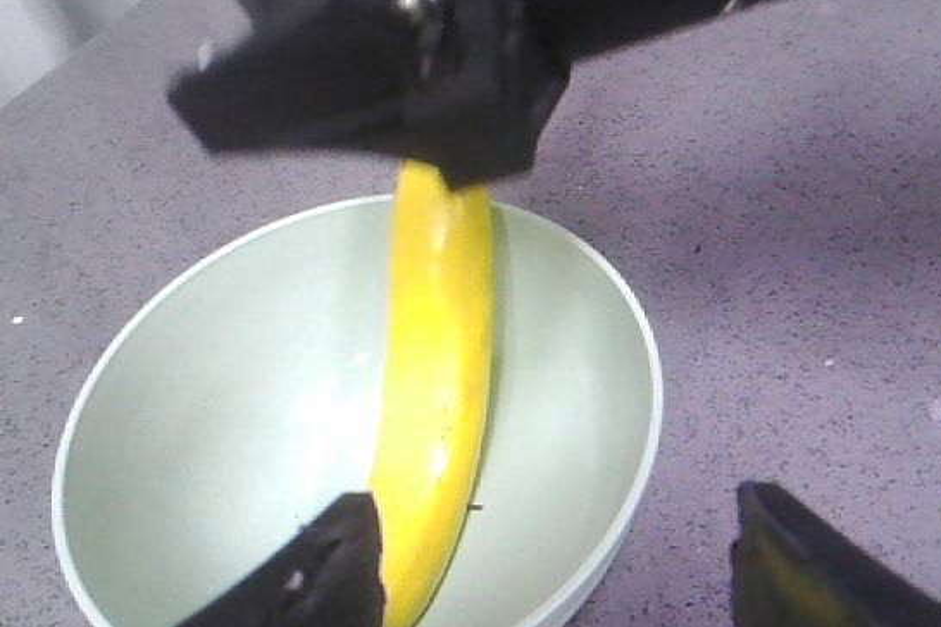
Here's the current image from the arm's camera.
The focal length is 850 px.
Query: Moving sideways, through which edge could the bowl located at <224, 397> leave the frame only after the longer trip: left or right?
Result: right
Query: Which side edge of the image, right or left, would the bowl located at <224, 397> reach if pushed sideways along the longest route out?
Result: right
